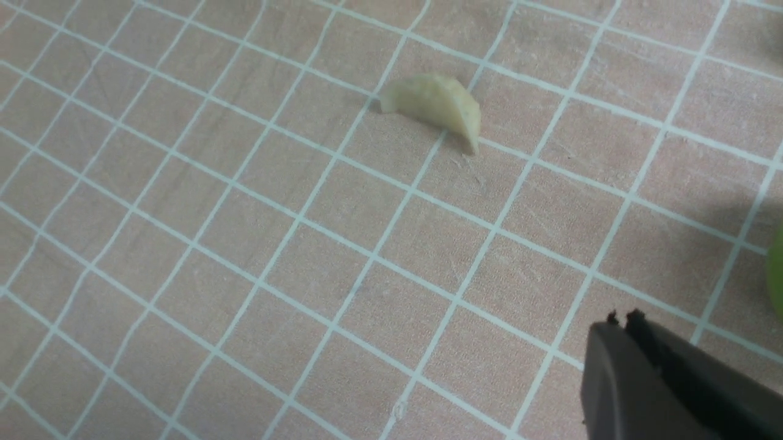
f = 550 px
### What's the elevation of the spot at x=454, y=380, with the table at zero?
about 0.0 inches

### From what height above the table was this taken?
about 10.2 inches

